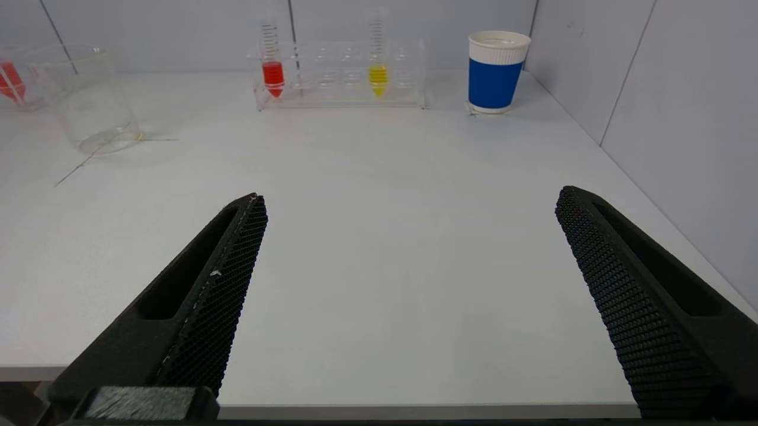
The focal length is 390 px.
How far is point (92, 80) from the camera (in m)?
0.400
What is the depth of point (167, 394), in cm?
6.1
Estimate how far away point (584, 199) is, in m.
0.114
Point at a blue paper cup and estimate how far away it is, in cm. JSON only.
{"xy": [498, 48], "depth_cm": 45.7}
